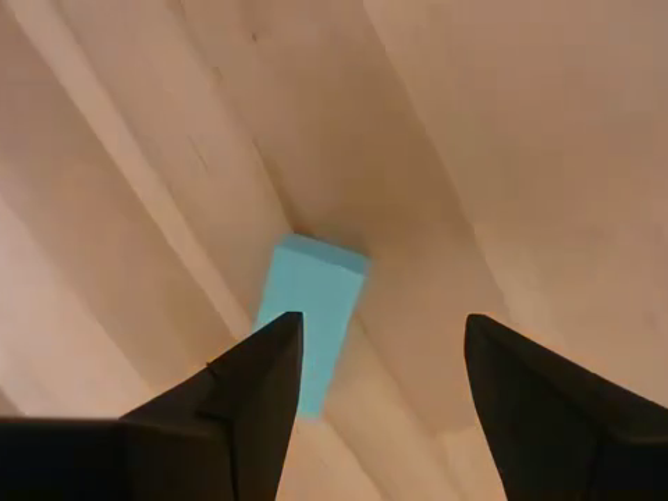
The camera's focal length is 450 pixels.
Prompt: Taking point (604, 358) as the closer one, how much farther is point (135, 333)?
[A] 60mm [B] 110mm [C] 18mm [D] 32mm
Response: D

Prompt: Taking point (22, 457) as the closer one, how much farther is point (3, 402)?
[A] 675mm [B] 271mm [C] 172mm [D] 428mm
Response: C

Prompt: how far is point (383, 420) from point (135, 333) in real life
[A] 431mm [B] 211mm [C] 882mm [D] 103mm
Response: D

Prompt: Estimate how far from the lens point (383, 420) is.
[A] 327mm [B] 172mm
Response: B

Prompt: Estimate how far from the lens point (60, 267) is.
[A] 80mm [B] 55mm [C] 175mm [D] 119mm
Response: C

